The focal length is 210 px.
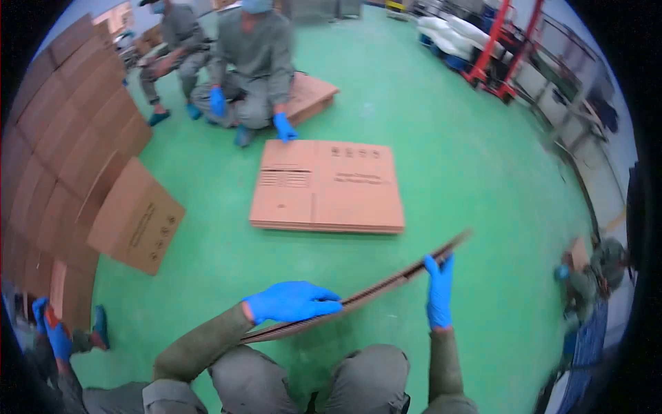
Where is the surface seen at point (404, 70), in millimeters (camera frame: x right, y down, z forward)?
(614, -1047, 1177)

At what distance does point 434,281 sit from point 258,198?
26.63 inches

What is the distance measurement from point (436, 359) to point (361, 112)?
1.26 meters

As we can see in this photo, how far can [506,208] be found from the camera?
1280mm

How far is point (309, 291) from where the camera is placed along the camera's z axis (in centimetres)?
36.5

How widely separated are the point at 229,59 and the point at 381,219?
3.585 ft

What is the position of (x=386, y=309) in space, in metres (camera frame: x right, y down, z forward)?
(0.268, 0.372, 0.755)

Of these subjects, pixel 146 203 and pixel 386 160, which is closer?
pixel 146 203

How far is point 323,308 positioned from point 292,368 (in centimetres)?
48.9

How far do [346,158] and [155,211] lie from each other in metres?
0.85

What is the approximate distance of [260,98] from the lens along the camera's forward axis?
2.908 ft

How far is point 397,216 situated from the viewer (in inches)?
32.02

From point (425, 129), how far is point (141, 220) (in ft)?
5.64

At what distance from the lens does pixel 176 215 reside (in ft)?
2.63

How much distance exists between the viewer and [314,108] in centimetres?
111.6

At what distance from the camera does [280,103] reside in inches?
33.92

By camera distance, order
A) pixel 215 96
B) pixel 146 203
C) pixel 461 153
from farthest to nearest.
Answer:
pixel 461 153
pixel 215 96
pixel 146 203

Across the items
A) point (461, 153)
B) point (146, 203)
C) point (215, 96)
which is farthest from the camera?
point (461, 153)

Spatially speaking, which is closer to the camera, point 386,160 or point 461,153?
point 386,160

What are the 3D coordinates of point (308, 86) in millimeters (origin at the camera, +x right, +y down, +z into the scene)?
(-60, -760, 1079)

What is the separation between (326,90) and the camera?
3.616 feet

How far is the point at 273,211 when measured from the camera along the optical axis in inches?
31.09
